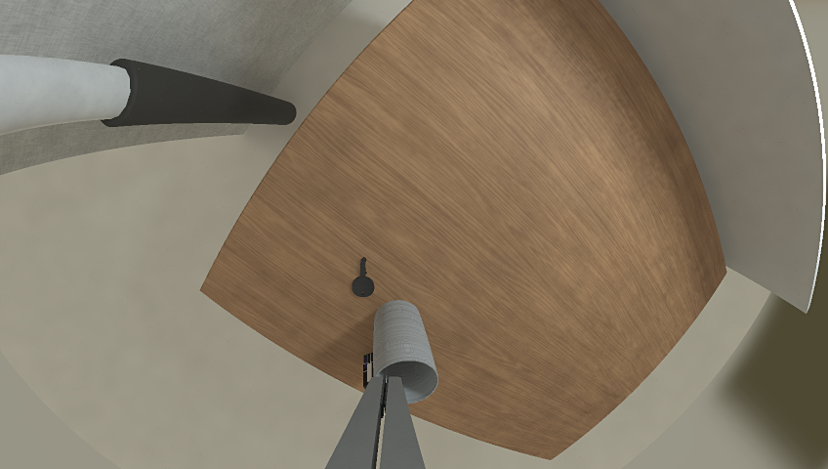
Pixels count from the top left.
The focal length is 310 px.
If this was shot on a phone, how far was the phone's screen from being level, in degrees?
20 deg

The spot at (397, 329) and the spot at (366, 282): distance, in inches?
3.0 inches

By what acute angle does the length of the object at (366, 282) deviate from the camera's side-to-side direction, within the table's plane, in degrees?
77 deg

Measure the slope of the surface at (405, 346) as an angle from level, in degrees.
90 deg

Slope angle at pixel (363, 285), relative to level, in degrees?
0 deg

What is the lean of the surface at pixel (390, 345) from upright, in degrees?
0 deg

